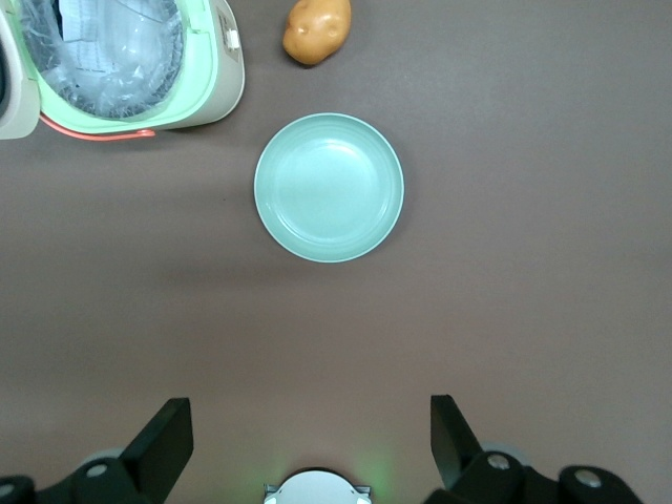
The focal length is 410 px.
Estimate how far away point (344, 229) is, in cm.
56.5
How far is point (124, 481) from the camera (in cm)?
9.0
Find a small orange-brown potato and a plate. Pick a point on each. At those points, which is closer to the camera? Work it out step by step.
Small orange-brown potato: at (318, 23), depth ≈ 45.1 cm
Plate: at (328, 179), depth ≈ 54.7 cm
Comparison: 45.1 < 54.7
Answer: small orange-brown potato
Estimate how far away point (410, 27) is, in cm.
50.1
